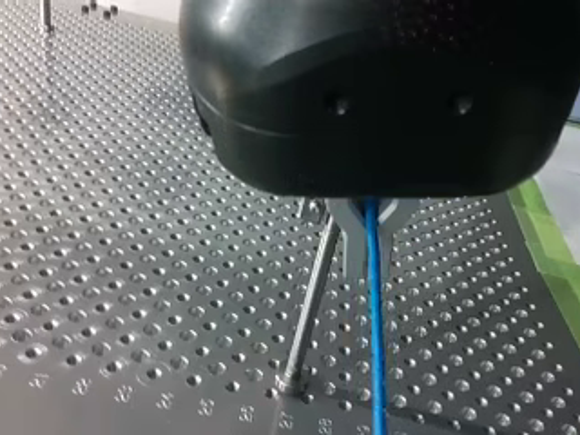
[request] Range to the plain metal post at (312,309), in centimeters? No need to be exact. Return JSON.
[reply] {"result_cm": 26}
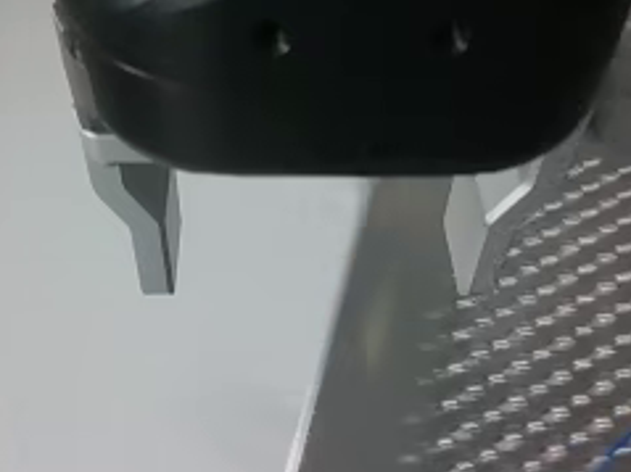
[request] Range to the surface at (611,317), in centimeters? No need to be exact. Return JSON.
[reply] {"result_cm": 43}
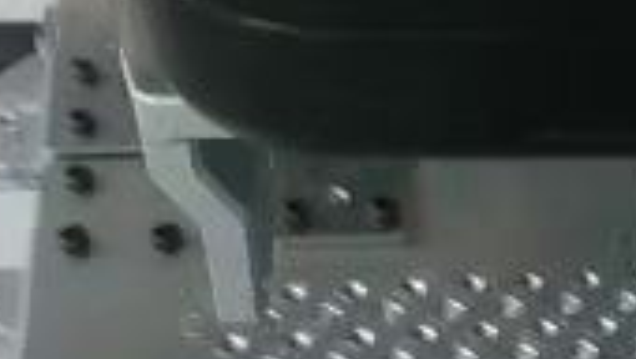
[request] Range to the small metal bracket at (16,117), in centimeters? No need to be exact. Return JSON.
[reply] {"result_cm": 45}
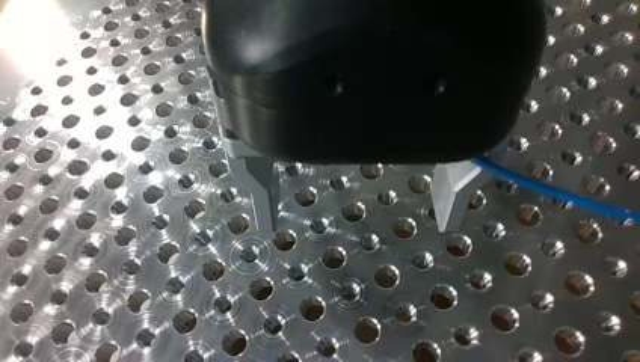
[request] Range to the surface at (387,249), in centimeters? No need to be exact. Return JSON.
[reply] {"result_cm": 17}
